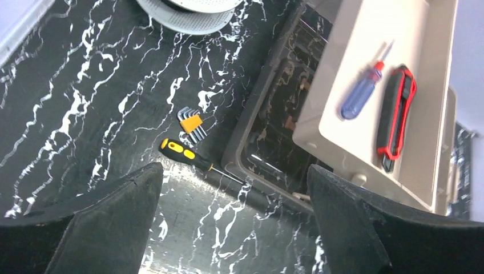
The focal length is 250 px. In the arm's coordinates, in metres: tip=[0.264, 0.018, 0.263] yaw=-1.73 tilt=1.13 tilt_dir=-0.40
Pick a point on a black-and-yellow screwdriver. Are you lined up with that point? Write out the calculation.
Black-and-yellow screwdriver: at (173, 149)
Going straight down, the gripper lands at: (159, 180)
Offset right in the picture ≈ 0.014 m
Offset up in the picture ≈ 0.044 m
Picture right, in the arm's axes = (cos(yaw), sin(yaw)) = (cos(-1.73), sin(-1.73)) = (-0.159, -0.987)
Picture up, in the arm's axes = (-sin(yaw), cos(yaw)) = (0.987, -0.159)
Move = offset right × picture right + offset up × picture up = 0.014 × (-0.159, -0.987) + 0.044 × (0.987, -0.159) = (0.041, -0.021) m
Target = tip + move = (0.264, 0.018) + (0.041, -0.021) = (0.305, -0.003) m
Distance to move = √(0.041² + (-0.021)²) = 0.046 m
Lined up (within 0.02 m)? 0.046 ≥ 0.02, so no
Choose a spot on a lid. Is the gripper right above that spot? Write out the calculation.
Lid: at (187, 22)
Going straight down, the gripper lands at: (159, 180)
Offset right in the picture ≈ 0.030 m
Offset up in the picture ≈ 0.274 m
Picture right, in the arm's axes = (cos(yaw), sin(yaw)) = (cos(-1.73), sin(-1.73)) = (-0.159, -0.987)
Picture up, in the arm's axes = (-sin(yaw), cos(yaw)) = (0.987, -0.159)
Move = offset right × picture right + offset up × picture up = 0.030 × (-0.159, -0.987) + 0.274 × (0.987, -0.159) = (0.266, -0.073) m
Target = tip + move = (0.264, 0.018) + (0.266, -0.073) = (0.530, -0.055) m
Distance to move = √(0.266² + (-0.073)²) = 0.276 m
Lined up (within 0.02 m)? 0.276 ≥ 0.02, so no
